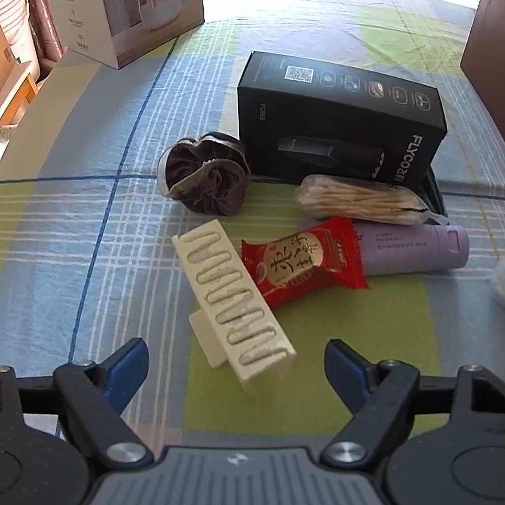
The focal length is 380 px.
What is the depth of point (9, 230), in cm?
25.3
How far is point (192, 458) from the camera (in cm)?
5.9
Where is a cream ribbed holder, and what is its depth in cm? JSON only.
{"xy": [229, 296], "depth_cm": 17.7}
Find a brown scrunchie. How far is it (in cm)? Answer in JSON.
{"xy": [206, 174], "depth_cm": 21.4}
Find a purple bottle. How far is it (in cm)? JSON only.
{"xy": [416, 249], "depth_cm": 21.1}
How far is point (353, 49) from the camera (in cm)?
36.3
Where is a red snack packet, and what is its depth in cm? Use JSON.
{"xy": [305, 261], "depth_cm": 20.1}
